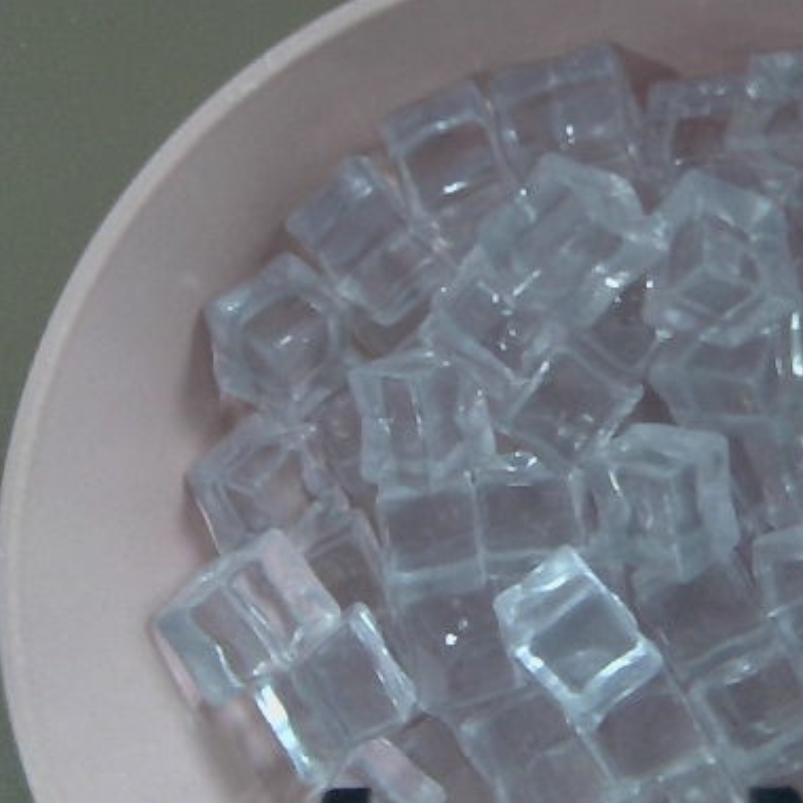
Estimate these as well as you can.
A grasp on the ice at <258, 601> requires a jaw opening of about 0.022 meters.
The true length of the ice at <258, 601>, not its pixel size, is 0.031 meters.
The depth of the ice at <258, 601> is 0.186 meters.
